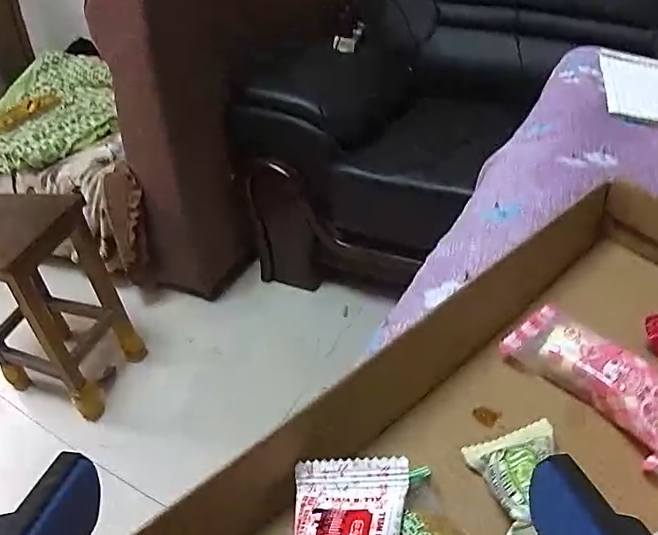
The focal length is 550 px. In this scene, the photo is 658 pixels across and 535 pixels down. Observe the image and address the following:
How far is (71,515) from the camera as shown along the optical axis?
0.088 m

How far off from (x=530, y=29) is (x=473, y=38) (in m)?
0.160

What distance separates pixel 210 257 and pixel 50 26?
2.162 m

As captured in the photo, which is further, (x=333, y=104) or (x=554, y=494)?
(x=333, y=104)

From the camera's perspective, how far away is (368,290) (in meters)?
1.467

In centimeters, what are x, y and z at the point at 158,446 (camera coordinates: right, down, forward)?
(-38.3, 39.9, 113.2)

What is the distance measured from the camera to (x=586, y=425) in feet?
0.642

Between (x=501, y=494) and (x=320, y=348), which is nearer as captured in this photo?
(x=501, y=494)

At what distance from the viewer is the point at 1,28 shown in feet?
7.993

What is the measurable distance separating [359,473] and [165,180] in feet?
3.923

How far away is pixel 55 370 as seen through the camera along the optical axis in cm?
116.4

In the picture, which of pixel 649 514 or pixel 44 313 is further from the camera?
pixel 44 313

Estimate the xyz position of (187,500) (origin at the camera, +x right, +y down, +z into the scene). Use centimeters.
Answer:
(-4.2, 6.9, 14.7)

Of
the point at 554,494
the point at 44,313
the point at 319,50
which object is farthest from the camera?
the point at 319,50

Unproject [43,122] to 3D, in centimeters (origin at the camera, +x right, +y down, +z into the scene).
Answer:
(-102.4, -54.0, 172.6)

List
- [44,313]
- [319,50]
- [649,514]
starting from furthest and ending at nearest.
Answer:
[319,50], [44,313], [649,514]

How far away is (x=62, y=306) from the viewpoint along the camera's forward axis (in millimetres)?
1341

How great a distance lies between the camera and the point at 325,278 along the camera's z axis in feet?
4.929

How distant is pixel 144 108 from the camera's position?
113.8 cm

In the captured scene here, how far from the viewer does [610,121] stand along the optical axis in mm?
432

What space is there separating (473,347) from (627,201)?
13.5 cm

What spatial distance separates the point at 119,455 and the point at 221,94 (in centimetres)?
88.2

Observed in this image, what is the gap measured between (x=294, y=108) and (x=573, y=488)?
1194 millimetres
